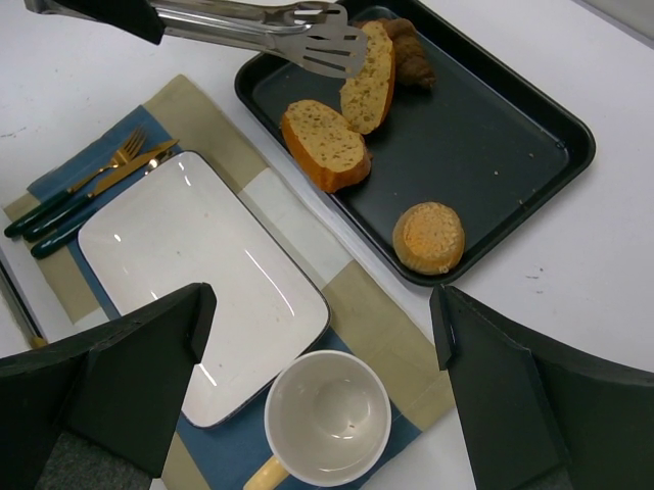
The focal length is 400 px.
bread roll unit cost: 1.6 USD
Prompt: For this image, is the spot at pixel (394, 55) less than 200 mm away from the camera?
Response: nope

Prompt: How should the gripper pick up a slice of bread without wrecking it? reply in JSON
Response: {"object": "bread slice", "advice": "grip it lightly by the crust edges and lift slowly so it doesn't crush or crumble"}

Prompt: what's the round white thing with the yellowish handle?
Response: It's a mug.

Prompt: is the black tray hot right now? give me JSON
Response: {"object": "black tray", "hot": null, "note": "can't tell temperature from a photo"}

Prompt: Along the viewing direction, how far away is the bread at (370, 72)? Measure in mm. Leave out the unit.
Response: 408

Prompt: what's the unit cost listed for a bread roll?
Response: 1.6 USD

